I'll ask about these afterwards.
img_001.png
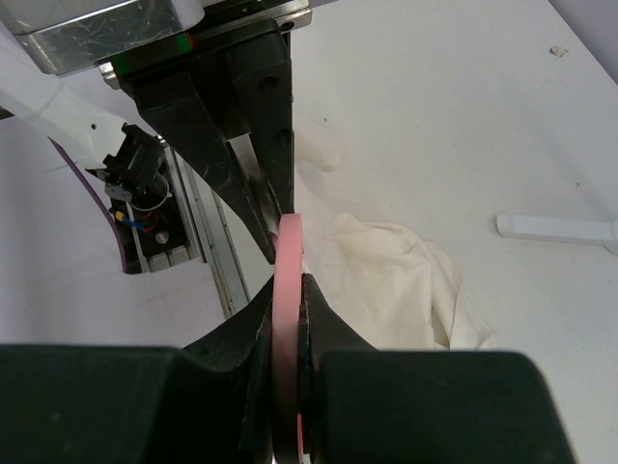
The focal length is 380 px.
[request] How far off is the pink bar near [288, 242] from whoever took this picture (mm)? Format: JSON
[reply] {"answer_mm": 115}
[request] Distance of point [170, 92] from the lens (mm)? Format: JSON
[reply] {"answer_mm": 136}
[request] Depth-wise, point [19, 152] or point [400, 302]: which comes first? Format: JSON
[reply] {"answer": "point [400, 302]"}
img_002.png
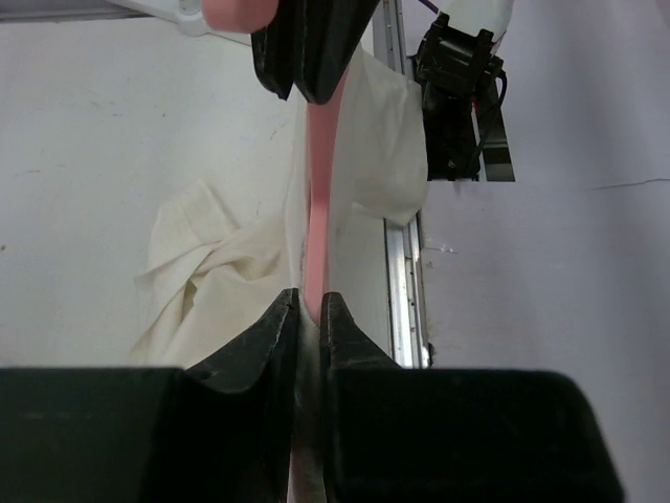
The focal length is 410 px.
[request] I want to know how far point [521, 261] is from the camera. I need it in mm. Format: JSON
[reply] {"answer_mm": 482}
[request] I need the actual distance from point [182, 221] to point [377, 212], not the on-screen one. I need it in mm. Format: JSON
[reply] {"answer_mm": 244}
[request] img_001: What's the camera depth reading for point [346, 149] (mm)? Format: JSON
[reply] {"answer_mm": 617}
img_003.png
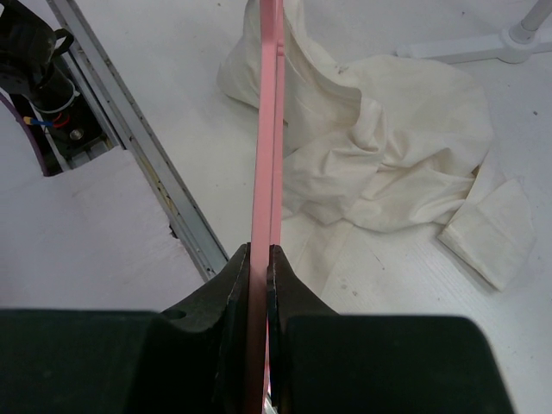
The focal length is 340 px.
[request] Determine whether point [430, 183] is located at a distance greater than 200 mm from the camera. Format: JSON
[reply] {"answer": true}
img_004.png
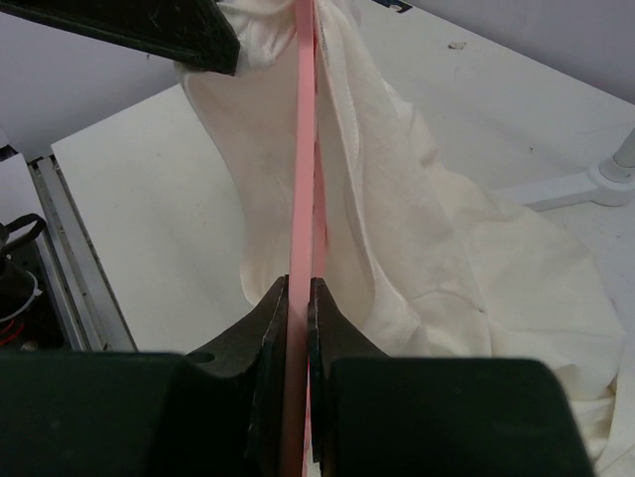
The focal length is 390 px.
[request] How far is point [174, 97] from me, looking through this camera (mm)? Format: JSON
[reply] {"answer_mm": 670}
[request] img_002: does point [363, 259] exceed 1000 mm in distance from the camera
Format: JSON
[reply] {"answer": false}
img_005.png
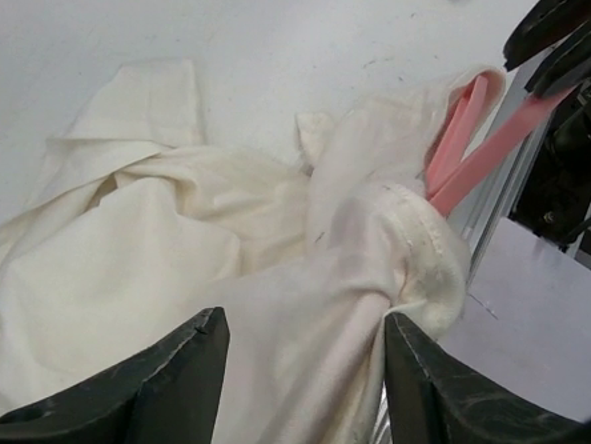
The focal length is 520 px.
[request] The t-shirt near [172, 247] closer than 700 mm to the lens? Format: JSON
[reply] {"answer": true}
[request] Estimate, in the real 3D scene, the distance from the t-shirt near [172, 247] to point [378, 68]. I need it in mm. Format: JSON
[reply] {"answer_mm": 280}
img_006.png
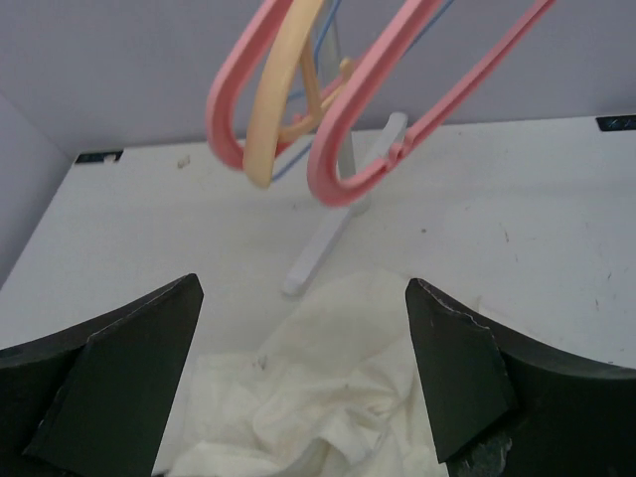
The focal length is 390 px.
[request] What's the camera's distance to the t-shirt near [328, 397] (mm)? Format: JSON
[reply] {"answer_mm": 435}
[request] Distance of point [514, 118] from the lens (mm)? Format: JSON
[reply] {"answer_mm": 647}
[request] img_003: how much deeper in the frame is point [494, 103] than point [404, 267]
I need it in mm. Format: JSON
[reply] {"answer_mm": 72}
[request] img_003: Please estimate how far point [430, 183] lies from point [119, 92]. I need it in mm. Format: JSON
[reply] {"answer_mm": 484}
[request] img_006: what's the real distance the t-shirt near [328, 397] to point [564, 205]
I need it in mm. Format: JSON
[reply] {"answer_mm": 422}
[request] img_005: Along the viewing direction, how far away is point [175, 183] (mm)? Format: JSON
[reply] {"answer_mm": 468}
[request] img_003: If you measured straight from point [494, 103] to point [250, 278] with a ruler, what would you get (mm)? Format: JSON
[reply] {"answer_mm": 540}
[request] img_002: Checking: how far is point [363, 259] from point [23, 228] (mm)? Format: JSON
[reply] {"answer_mm": 437}
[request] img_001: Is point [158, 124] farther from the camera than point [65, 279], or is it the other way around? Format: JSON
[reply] {"answer": "point [65, 279]"}
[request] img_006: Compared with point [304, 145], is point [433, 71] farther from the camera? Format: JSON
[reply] {"answer": false}
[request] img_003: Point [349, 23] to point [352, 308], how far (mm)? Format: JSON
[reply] {"answer_mm": 453}
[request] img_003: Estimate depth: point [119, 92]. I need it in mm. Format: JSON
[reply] {"answer_mm": 539}
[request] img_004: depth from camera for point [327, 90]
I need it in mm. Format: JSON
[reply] {"answer_mm": 164}
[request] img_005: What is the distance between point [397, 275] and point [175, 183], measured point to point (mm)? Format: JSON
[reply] {"answer_mm": 350}
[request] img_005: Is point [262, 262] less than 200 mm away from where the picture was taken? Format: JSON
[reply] {"answer": false}
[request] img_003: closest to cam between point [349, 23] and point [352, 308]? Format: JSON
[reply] {"answer": "point [352, 308]"}
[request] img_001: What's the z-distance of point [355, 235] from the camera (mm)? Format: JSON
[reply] {"answer_mm": 564}
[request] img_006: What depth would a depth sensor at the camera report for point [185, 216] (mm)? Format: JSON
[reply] {"answer_mm": 678}
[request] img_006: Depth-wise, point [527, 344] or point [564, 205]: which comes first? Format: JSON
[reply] {"answer": "point [527, 344]"}
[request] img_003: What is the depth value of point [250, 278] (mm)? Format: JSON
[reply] {"answer_mm": 106}
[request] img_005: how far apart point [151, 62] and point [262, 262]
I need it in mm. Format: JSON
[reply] {"answer_mm": 217}
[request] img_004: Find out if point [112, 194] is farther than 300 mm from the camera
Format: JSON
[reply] {"answer": true}
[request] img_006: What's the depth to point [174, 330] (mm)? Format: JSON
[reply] {"answer_mm": 129}
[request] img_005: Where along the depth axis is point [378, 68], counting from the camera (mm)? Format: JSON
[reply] {"answer_mm": 551}
